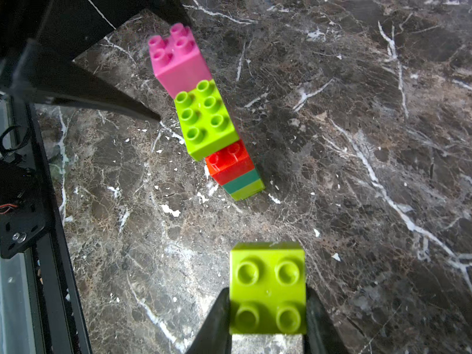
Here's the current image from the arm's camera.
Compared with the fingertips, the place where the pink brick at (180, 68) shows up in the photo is higher.
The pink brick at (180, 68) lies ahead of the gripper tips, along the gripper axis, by 8 centimetres.
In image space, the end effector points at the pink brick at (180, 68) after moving up.
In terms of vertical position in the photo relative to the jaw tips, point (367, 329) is further down.
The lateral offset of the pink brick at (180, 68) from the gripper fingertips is 6 centimetres to the left.
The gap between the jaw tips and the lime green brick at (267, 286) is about 2 centimetres.
